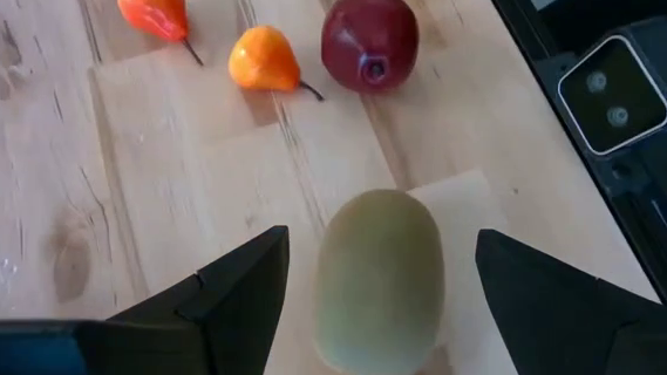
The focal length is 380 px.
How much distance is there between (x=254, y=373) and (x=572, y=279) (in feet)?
0.217

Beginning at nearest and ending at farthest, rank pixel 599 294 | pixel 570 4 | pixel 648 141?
1. pixel 599 294
2. pixel 648 141
3. pixel 570 4

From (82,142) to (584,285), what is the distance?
0.217 metres

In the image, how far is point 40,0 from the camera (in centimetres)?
21.8

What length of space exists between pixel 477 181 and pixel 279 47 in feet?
0.377

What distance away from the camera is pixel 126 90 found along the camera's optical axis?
201mm

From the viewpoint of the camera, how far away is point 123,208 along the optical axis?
18.4 centimetres

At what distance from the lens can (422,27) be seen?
208mm

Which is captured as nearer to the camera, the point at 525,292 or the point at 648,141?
the point at 525,292

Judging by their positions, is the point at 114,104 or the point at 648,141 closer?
the point at 648,141

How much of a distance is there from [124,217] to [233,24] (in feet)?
0.383

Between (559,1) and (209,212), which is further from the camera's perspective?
(559,1)

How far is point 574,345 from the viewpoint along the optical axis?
0.064m

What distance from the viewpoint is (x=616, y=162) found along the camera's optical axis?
0.174 m

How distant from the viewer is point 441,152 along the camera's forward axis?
0.188 meters

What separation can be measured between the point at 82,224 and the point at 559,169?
9.15 inches

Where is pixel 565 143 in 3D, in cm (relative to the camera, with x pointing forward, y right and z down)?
(18.8, 11.9, -2.3)

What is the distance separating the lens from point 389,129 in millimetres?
192

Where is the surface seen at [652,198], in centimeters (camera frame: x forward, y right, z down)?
(17.2, 15.2, 0.5)

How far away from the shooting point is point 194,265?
17.6 cm

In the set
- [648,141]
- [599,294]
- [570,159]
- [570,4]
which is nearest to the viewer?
[599,294]

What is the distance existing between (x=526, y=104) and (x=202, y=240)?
6.96 inches

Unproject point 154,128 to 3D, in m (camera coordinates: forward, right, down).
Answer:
(0.195, -0.090, -0.030)
